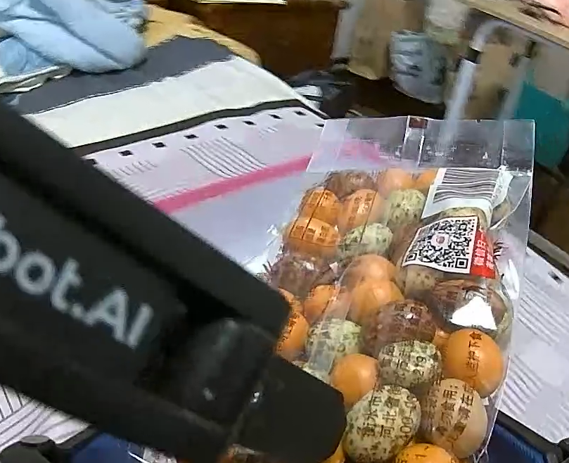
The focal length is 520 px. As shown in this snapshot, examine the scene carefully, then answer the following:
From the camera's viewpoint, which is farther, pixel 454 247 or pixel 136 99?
pixel 136 99

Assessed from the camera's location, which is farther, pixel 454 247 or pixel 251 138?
pixel 251 138

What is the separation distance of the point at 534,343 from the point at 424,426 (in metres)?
0.452

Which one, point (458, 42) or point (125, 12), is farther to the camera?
point (458, 42)

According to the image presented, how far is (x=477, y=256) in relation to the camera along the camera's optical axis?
0.128 metres

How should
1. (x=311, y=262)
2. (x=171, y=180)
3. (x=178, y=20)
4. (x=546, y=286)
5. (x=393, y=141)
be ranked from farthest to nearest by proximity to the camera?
(x=178, y=20) → (x=171, y=180) → (x=546, y=286) → (x=393, y=141) → (x=311, y=262)

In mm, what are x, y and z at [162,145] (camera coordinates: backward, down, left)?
(-719, -123, 170)

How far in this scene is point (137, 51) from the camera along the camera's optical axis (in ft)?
3.060

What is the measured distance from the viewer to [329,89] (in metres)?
1.303

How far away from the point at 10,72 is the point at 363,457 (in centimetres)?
92.6

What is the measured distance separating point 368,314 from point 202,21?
119.1 cm

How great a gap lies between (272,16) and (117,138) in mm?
690

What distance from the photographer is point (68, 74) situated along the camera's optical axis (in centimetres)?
88.7

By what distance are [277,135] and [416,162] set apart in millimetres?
627

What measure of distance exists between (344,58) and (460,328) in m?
2.015

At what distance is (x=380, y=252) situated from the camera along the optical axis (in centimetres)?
14.1

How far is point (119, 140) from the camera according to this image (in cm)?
71.9

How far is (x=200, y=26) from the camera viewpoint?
1.150 meters

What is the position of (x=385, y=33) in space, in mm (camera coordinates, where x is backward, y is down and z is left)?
(-1765, -716, -352)

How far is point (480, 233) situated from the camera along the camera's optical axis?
134 mm

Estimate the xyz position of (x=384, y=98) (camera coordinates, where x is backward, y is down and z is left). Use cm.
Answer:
(-187.8, -49.5, -36.3)

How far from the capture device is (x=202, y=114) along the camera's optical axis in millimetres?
812

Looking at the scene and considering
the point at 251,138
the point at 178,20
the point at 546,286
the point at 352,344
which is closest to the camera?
the point at 352,344
